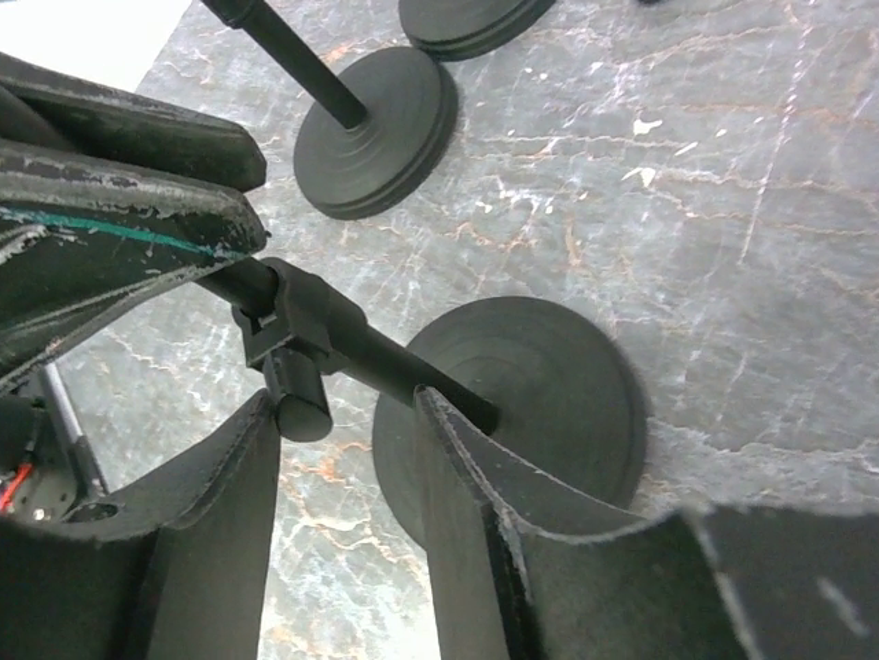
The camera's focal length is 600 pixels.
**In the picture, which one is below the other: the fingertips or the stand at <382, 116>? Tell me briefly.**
The fingertips appear below the stand at <382, 116> in the picture.

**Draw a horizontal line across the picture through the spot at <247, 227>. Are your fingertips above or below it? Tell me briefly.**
The fingertips appear below the spot at <247, 227> in the picture.

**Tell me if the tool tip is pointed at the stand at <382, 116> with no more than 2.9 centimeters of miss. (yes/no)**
No.

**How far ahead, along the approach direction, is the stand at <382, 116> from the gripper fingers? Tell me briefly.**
Roughly 22.3 centimeters.

